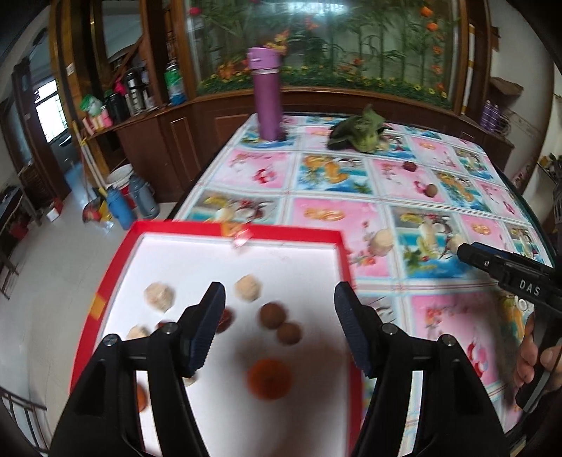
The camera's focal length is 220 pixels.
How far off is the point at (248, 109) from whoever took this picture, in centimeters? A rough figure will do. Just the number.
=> 113
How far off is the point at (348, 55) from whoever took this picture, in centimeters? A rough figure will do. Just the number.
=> 90
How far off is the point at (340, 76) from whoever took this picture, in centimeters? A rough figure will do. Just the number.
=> 99
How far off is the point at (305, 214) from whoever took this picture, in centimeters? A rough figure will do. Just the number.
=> 29
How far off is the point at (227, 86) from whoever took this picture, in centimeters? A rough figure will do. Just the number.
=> 107
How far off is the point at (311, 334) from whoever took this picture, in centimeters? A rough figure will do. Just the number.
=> 17
